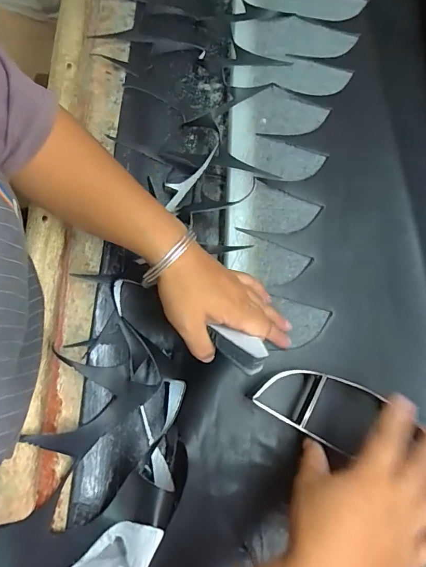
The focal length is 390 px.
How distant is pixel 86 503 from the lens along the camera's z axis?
394mm

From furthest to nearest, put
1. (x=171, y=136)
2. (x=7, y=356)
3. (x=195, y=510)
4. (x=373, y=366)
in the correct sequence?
(x=171, y=136) → (x=373, y=366) → (x=195, y=510) → (x=7, y=356)

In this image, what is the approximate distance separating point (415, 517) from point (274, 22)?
56.5 cm

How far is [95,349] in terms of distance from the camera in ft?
1.378

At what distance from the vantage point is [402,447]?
342 millimetres

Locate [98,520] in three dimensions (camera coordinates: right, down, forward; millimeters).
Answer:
(-114, 230, 395)

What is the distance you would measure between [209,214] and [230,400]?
22.0 centimetres

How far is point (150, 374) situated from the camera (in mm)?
441

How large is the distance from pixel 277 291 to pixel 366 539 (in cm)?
22.3

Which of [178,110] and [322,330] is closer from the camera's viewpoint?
[322,330]

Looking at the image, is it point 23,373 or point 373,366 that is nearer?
point 23,373

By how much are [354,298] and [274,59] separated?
0.325 meters

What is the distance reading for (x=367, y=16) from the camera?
0.525 m

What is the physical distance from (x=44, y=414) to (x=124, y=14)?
1.720 ft

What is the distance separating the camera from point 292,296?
1.454 feet

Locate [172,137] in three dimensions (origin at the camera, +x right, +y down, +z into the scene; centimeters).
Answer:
(-5.3, -19.4, 48.9)

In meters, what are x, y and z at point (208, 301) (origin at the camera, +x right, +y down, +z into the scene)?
(-0.005, 0.015, 0.348)

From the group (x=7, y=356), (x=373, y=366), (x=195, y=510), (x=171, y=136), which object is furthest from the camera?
(x=171, y=136)

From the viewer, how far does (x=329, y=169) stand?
18.87 inches

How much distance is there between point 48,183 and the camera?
1.063ft

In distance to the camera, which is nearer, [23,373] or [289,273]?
[23,373]

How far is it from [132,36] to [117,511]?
56.4cm

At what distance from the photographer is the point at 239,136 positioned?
474 millimetres
